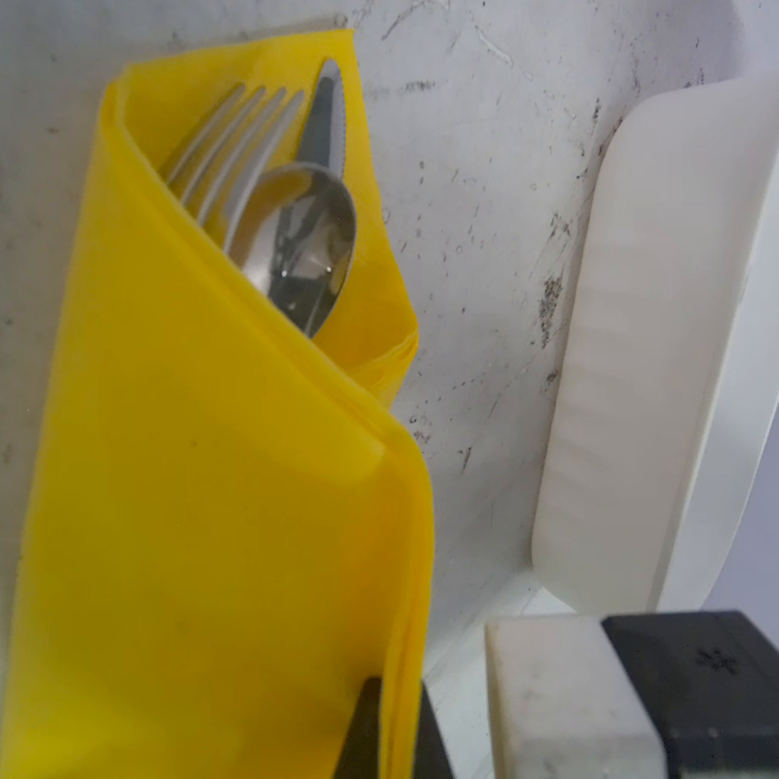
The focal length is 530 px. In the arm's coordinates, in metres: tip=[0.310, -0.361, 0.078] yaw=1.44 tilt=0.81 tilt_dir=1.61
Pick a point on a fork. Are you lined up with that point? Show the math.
Fork: at (229, 144)
Going straight down, the gripper lands at: (220, 568)
Offset right in the image ≈ 0.007 m
Offset up in the image ≈ 0.091 m
Image right, in the arm's axes = (cos(yaw), sin(yaw)) = (cos(1.44), sin(1.44)) = (0.130, 0.991)
Image up, in the arm's axes = (-sin(yaw), cos(yaw)) = (-0.991, 0.130)
Move = offset right × image right + offset up × image up = 0.007 × (0.130, 0.991) + 0.091 × (-0.991, 0.130) = (-0.089, 0.019) m
New position = tip + move = (0.310, -0.361) + (-0.089, 0.019) = (0.221, -0.342) m
Distance to move = √((-0.089)² + 0.019²) = 0.091 m
Lined up (within 0.02 m)? 0.091 ≥ 0.02, so no
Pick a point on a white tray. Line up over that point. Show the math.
White tray: at (671, 358)
Going straight down, the gripper lands at: (220, 568)
Offset right in the image ≈ 0.154 m
Offset up in the image ≈ 0.032 m
Image right, in the arm's axes = (cos(yaw), sin(yaw)) = (cos(1.44), sin(1.44)) = (0.130, 0.991)
Image up, in the arm's axes = (-sin(yaw), cos(yaw)) = (-0.991, 0.130)
Move = offset right × image right + offset up × image up = 0.154 × (0.130, 0.991) + 0.032 × (-0.991, 0.130) = (-0.012, 0.157) m
New position = tip + move = (0.310, -0.361) + (-0.012, 0.157) = (0.298, -0.204) m
Distance to move = √((-0.012)² + 0.157²) = 0.157 m
Lined up before moving (within 0.02 m)? 0.157 ≥ 0.02, so no
